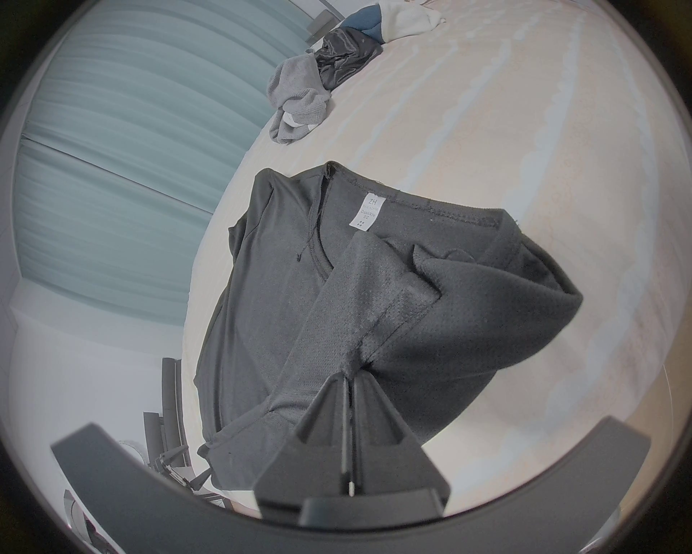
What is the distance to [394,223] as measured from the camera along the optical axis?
0.408ft

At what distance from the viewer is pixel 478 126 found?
0.095 m

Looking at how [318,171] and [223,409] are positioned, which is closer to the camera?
[318,171]

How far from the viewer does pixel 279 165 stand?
0.324 metres

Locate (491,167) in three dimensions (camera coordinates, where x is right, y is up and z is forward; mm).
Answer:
(90, 68, 86)

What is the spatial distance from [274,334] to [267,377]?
4.6cm

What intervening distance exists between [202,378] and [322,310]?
1.462 ft

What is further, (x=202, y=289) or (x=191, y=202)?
(x=191, y=202)

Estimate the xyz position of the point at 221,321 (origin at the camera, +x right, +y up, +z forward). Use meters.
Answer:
(-0.218, -0.076, 0.286)

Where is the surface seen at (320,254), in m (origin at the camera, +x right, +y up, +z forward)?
(-0.022, 0.020, 0.159)

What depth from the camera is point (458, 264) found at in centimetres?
8.0

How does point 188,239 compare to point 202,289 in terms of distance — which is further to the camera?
point 188,239

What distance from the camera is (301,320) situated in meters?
0.155

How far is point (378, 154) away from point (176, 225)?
181.6 cm

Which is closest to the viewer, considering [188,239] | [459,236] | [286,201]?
[459,236]

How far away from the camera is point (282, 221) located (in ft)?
0.727

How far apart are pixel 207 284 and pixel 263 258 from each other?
437mm

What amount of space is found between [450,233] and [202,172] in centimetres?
165.3

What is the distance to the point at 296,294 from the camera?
0.550ft

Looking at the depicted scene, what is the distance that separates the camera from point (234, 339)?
24.2 centimetres

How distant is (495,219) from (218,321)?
16.37 inches

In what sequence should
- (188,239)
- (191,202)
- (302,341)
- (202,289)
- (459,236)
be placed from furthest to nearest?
(188,239) > (191,202) > (202,289) > (302,341) > (459,236)

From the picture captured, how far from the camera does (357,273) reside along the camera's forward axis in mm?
108
